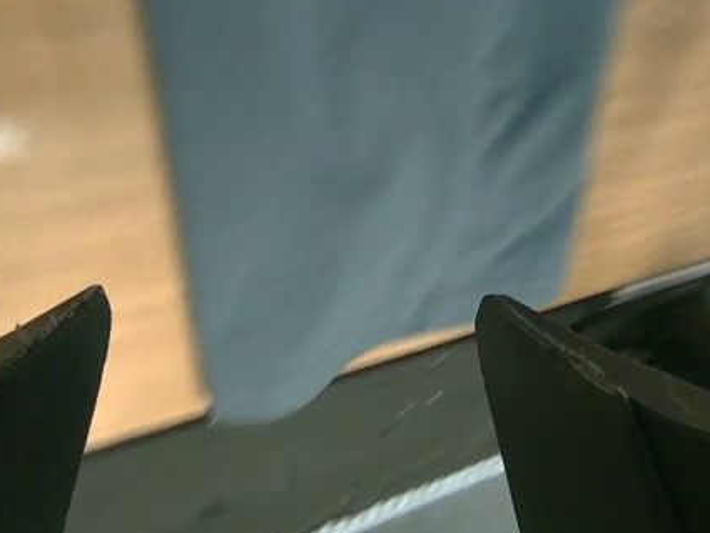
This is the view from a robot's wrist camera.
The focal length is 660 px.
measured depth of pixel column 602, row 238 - 0.38 m.
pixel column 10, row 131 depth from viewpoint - 0.19 m.
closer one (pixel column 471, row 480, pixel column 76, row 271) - Pixel column 76, row 271.
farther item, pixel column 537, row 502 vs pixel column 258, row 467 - Pixel column 258, row 467.
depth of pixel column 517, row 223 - 0.34 m.
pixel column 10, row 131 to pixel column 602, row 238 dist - 0.31 m.
